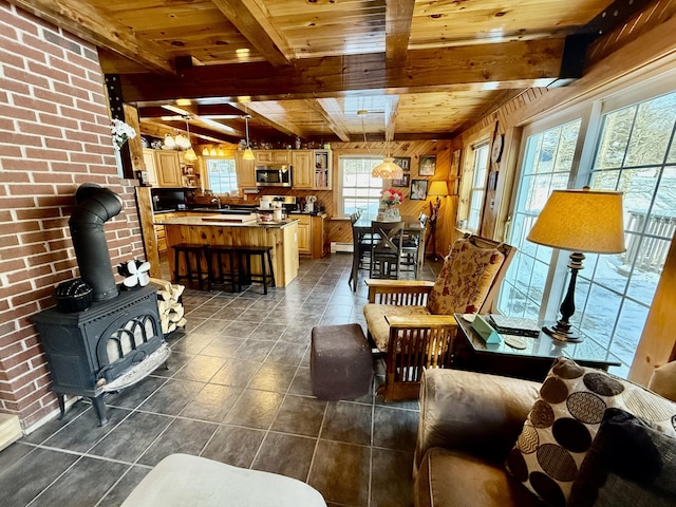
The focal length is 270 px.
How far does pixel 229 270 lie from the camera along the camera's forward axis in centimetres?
403

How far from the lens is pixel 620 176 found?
157 cm

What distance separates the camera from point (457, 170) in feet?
15.5

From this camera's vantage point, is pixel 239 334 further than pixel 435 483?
Yes

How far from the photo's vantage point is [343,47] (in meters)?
2.05

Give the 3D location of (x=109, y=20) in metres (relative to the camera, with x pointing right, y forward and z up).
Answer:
(-1.45, 1.73, 1.48)

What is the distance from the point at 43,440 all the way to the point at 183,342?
102 cm

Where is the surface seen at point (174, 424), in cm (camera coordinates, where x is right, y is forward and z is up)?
(-97, 161, -101)

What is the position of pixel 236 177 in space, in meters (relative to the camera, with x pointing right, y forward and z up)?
(-2.32, 6.18, 1.72)

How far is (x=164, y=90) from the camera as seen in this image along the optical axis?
243cm

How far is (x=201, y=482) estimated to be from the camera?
902mm

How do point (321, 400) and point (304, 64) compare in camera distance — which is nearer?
point (321, 400)

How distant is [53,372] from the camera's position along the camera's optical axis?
160cm

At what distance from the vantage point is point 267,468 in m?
1.35

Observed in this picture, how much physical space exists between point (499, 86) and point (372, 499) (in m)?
2.73

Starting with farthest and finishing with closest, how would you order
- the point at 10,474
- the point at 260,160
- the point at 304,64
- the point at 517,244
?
the point at 260,160 → the point at 517,244 → the point at 304,64 → the point at 10,474

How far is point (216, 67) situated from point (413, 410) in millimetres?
3096

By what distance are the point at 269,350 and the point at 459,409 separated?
5.66 ft

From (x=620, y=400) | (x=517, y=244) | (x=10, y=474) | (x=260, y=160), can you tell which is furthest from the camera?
(x=260, y=160)

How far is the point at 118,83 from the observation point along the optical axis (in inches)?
99.4

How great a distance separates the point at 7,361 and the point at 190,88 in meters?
2.29

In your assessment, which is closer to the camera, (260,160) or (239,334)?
(239,334)

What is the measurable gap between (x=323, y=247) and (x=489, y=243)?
419 cm
